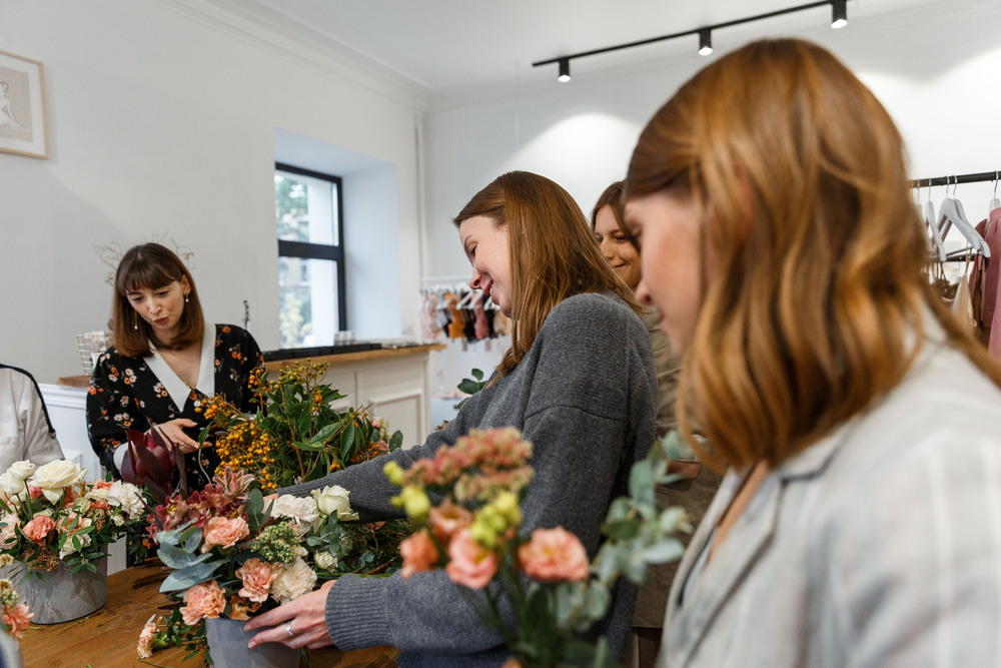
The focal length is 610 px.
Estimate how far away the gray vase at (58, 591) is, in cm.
110.0
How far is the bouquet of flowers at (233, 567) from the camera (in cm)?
86.4
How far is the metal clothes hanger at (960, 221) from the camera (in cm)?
279.9
